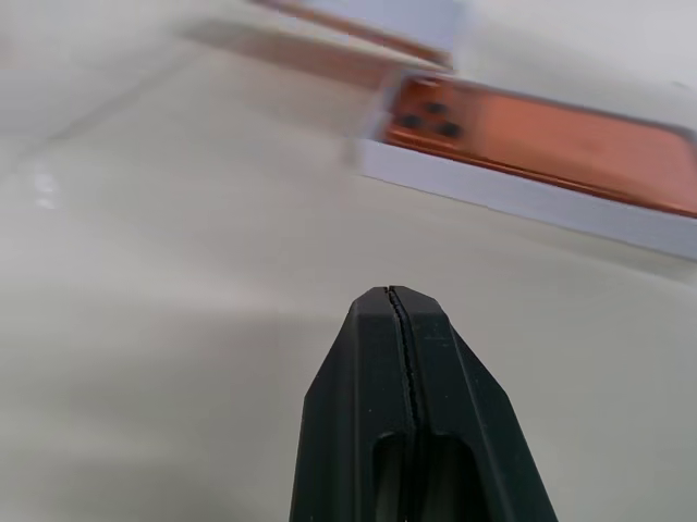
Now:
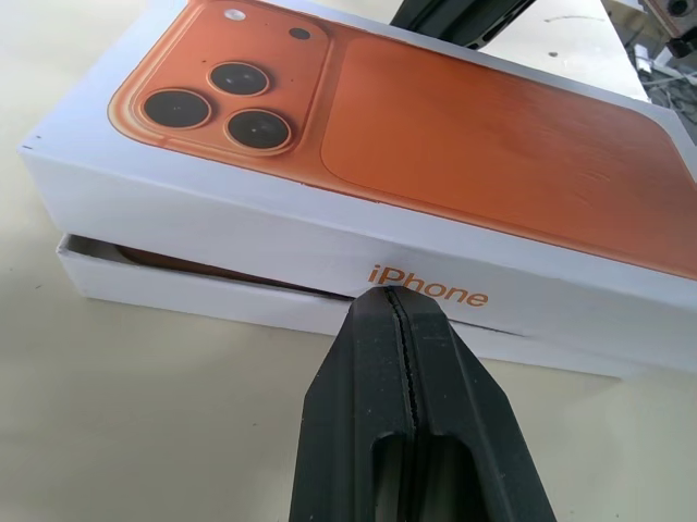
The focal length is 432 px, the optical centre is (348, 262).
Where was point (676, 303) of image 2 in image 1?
out of view
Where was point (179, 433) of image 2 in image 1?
[398, 232]
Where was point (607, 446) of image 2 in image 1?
[680, 301]
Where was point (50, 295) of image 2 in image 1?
[330, 168]
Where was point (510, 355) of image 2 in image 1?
[607, 231]
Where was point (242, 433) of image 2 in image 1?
[432, 239]
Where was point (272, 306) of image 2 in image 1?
[456, 176]
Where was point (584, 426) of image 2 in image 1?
[663, 288]
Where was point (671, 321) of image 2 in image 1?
out of view
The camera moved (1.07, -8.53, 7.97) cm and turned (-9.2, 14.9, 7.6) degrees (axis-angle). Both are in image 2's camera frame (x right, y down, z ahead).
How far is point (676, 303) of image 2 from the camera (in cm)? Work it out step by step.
In image 1: out of view, so can't triangulate
Depth by eye ≈ 9.5 cm
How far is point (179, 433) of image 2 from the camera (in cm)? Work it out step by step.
In image 1: (398, 232)
Lens distortion: small
Without the rotation = (398, 232) rotated by (9.2, -14.9, -7.6) degrees = (276, 161)
Disparity in y = 161 − 433 = -272 px
Pixels from centre = 161 − 262 = -101 px
Depth = (focal length × move down − pixels from centre × move ahead) / disparity = (432 × (-8.53) − (-101) × 7.97) / (-272) = (-3684.96 − (-804.97)) / (-272) = -2879.99 / (-272) = 10.6 cm
